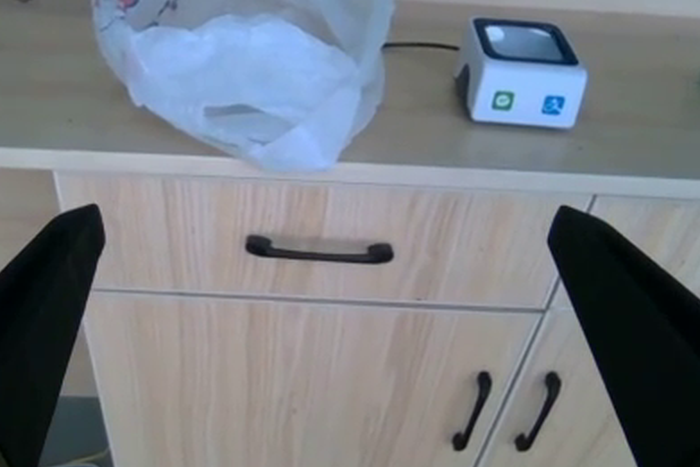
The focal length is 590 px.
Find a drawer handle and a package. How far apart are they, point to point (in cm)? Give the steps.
Drawer handle: pixel (552, 382), depth ≈ 63.1 cm
Package: pixel (226, 58), depth ≈ 41.7 cm
Difference in the image plane ≈ 42.1 cm
Depth difference = 63.1 − 41.7 = 21.4 cm
Straight-line distance = √(difference in the image plane² + depth difference²) = √(42.1² + 21.4²) = 47.2 cm
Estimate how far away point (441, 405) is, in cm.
66.5
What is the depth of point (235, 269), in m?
0.545
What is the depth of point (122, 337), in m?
0.601
